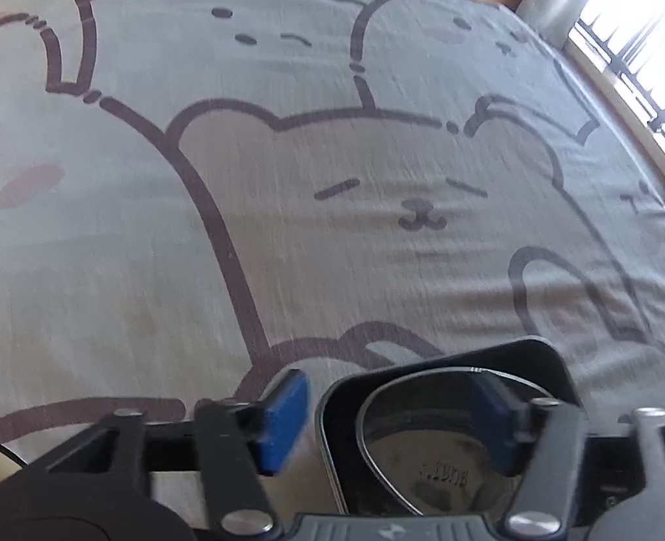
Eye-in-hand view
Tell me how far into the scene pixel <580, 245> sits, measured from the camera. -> 35 centimeters
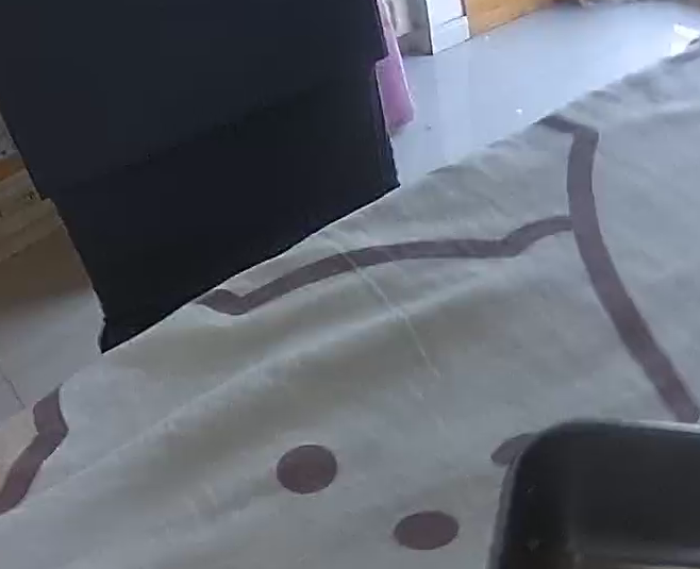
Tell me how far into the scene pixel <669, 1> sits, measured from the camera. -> 240 centimeters
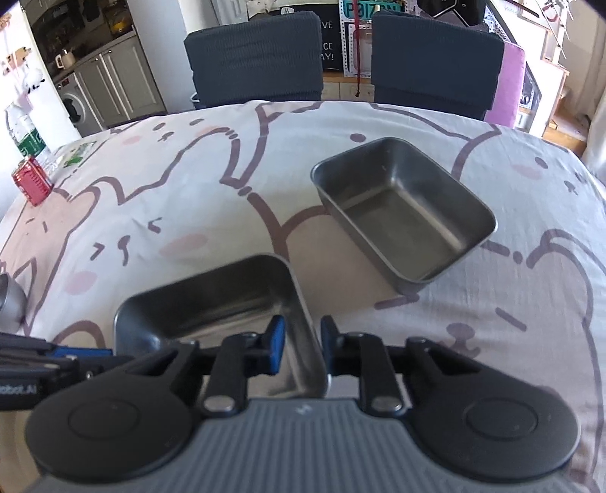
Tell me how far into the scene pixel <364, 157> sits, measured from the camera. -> 24 centimeters
